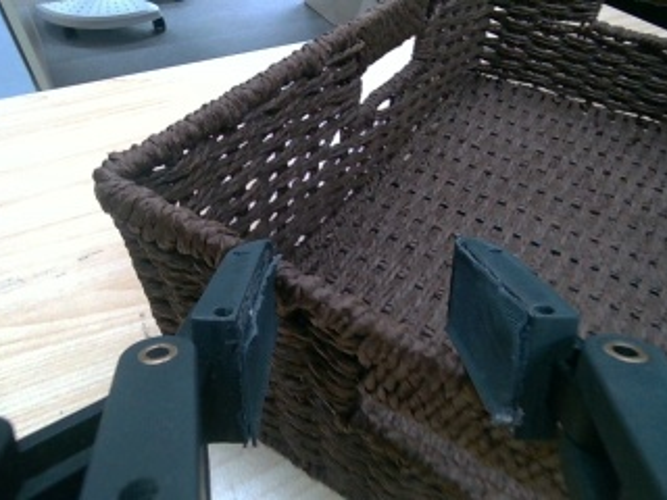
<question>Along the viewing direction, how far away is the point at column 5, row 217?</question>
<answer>Close to 278 mm.</answer>
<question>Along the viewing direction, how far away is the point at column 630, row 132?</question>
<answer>Looks like 332 mm.</answer>
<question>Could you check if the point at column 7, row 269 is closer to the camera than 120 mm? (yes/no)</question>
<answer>No</answer>
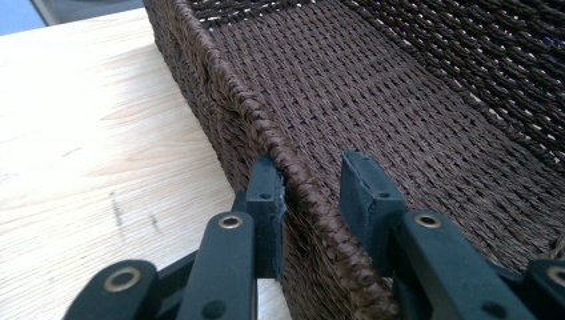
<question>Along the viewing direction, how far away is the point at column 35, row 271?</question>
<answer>Close to 177 mm.</answer>
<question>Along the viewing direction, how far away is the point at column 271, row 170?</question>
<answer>Looks like 92 mm.</answer>
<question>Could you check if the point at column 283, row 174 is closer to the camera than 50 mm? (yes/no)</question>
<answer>No</answer>
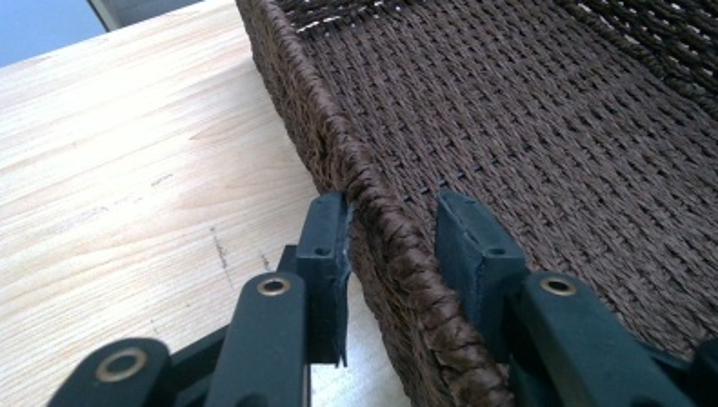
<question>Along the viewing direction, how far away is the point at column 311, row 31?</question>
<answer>Close to 295 mm.</answer>
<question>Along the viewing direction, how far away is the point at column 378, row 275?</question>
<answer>Looks like 125 mm.</answer>
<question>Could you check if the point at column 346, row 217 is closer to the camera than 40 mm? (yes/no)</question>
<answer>No</answer>
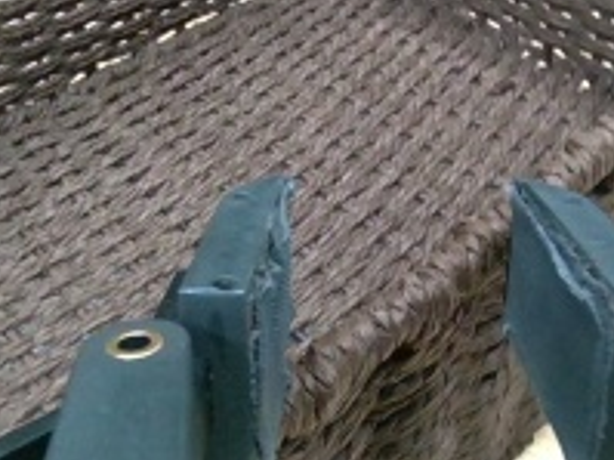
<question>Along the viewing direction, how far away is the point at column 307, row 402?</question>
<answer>Close to 91 mm.</answer>
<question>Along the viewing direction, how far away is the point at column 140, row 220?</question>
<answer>Looks like 277 mm.</answer>
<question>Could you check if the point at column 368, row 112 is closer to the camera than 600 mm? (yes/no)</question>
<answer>Yes</answer>
